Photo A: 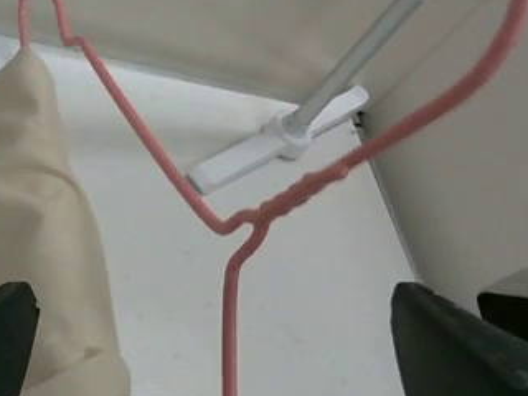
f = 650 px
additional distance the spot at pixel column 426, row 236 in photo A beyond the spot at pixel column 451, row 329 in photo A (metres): 0.781
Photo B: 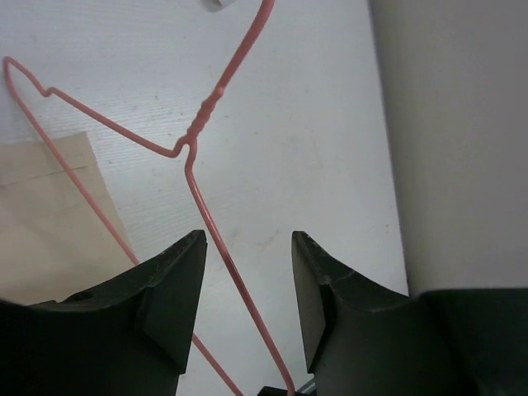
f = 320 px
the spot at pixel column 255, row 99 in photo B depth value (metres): 0.418
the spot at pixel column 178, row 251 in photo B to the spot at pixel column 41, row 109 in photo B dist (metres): 0.262
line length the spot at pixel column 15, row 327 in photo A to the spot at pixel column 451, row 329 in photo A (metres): 0.090
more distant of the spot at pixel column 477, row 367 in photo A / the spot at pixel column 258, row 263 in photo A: spot at pixel column 258, row 263 in photo A
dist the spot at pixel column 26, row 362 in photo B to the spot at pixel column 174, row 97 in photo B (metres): 0.351
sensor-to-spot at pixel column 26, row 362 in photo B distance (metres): 0.041
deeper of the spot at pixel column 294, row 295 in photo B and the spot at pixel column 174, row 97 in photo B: spot at pixel column 294, row 295 in photo B
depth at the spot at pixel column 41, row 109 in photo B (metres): 0.285
